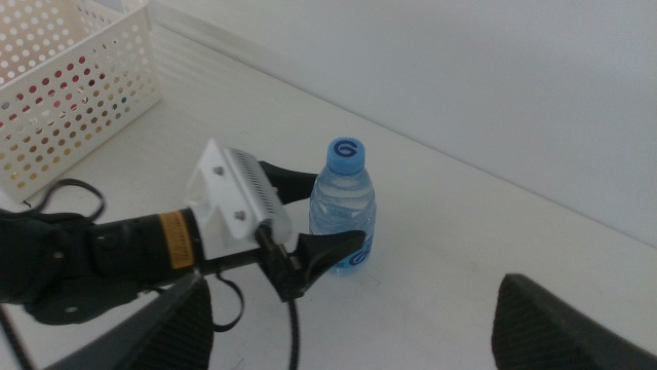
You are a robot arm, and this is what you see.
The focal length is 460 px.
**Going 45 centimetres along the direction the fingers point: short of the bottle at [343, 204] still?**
Nope

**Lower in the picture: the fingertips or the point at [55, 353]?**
The point at [55, 353]

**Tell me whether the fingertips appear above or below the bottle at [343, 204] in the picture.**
Below

